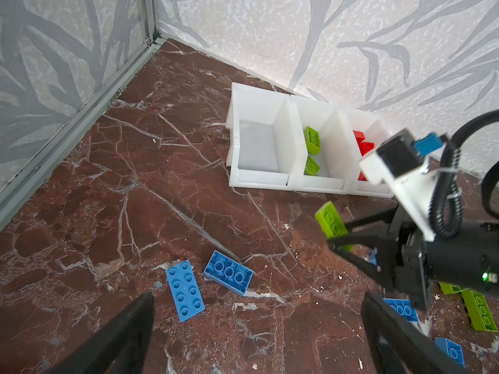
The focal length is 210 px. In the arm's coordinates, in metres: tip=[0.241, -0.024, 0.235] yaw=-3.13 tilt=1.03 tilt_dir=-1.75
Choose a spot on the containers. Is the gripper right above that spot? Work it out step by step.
Containers: pixel (263, 183)
Where the gripper would land: (202, 316)
Error right in the image ~ 0.077 m
Error up in the image ~ 0.189 m
Image right, in the arm's axes = (cos(yaw), sin(yaw)) = (cos(-3.13), sin(-3.13)) = (-1.000, -0.012)
Image up, in the arm's axes = (-sin(yaw), cos(yaw)) = (0.012, -1.000)
Move = error right * image right + error up * image up = 0.077 * (-1.000, -0.012) + 0.189 * (0.012, -1.000) = (-0.075, -0.190) m
Goal = tip + move = (0.241, -0.024) + (-0.075, -0.190) = (0.166, -0.214) m
Length of the move = sqrt((-0.075)**2 + (-0.190)**2) = 0.204 m
Lined up (within 0.02 m)? 0.204 >= 0.02, so no
